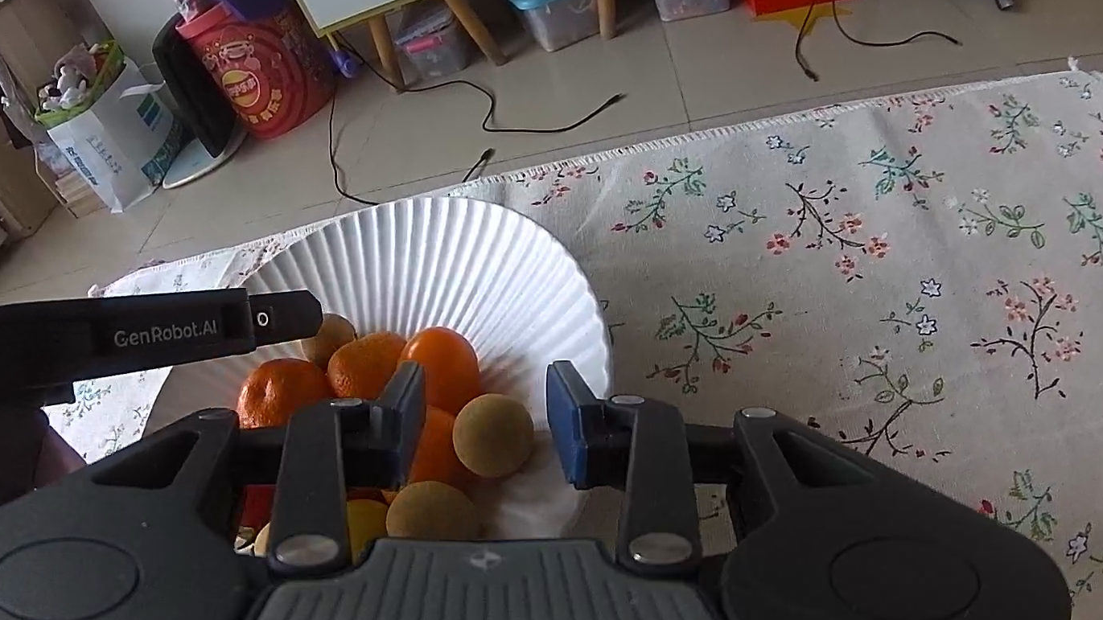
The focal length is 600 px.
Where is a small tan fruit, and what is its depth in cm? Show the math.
Position in the image: (494, 428)
Edges: (452, 436), (533, 436)
Size in pixels = 533 - 452 = 81 px
Actual size ≈ 2.3 cm
Depth = focal length · actual size / size in pixels = 600 · 2.3 / 81 = 17.0 cm
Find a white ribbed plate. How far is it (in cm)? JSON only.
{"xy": [413, 264], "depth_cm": 26.2}
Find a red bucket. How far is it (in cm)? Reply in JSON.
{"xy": [270, 68], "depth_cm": 121.6}
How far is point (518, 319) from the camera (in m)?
0.215
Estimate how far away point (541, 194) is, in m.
0.301
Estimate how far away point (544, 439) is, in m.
0.174
